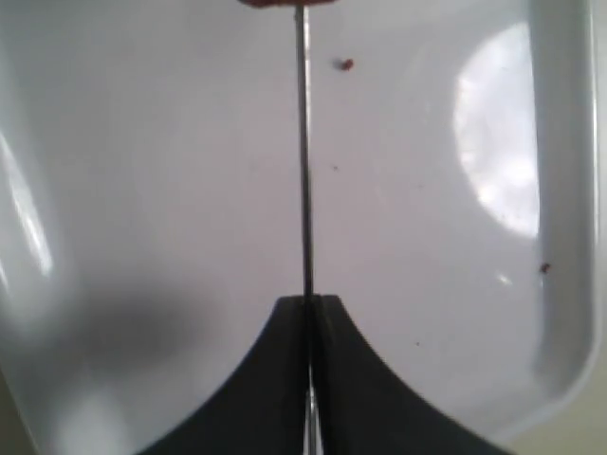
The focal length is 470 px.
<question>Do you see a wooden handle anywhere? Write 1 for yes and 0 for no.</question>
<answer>0</answer>
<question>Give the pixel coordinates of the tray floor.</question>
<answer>(141, 191)</answer>
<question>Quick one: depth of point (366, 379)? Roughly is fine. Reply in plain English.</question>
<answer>Somewhere near 8 cm.</answer>
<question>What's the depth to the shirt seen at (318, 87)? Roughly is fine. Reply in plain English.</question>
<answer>This photo doesn't show any shirt.</answer>
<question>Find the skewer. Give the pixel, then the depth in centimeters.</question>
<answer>(306, 171), 14 cm</answer>
